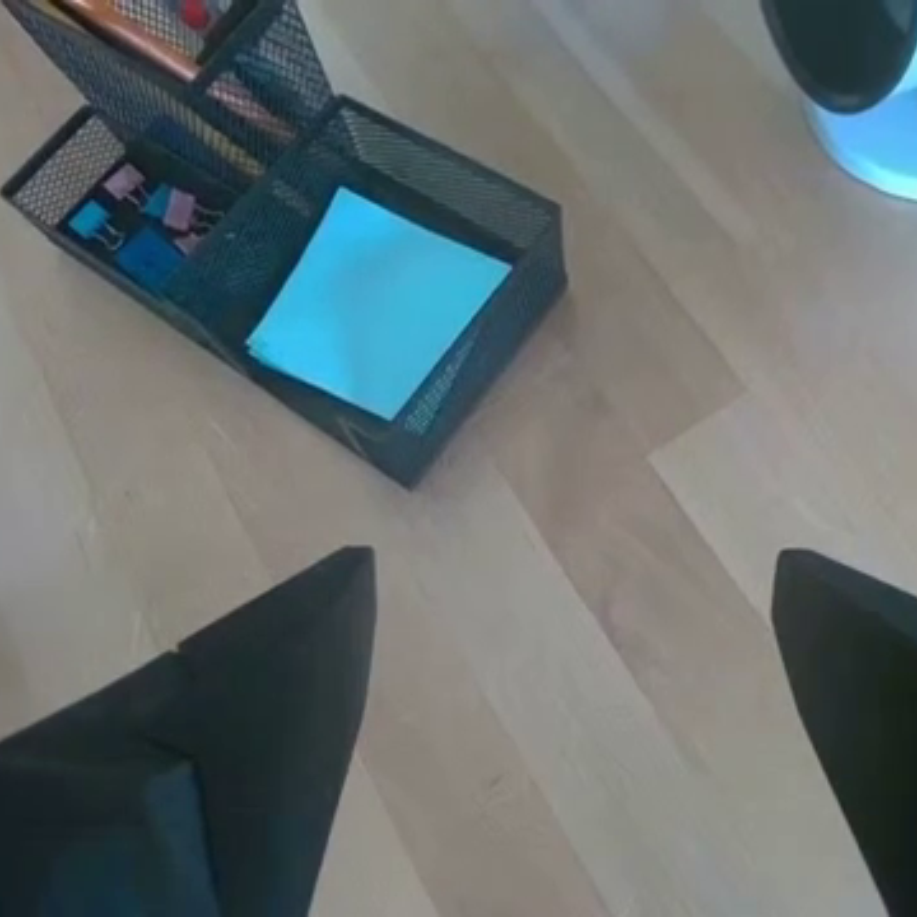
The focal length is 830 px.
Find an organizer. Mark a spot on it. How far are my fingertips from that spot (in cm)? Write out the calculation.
Where the fingertips would meet: pixel (589, 598), depth ≈ 10.9 cm
Organizer: pixel (159, 126), depth ≈ 31.5 cm
Ahead = object depth - fingertip depth = 31.5 - 10.9 = 20.6 cm
Right of the fingertips ≈ -14.5 cm
Down from the fingertips ≈ -14.6 cm
Total distance = sqrt(ahead^2 + right^2 + down^2) = sqrt(20.6^2 + (-14.5)^2 + (-14.6)^2) = 29.1 cm
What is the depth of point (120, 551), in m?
0.312
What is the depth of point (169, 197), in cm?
35.7
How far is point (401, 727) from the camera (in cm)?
28.1
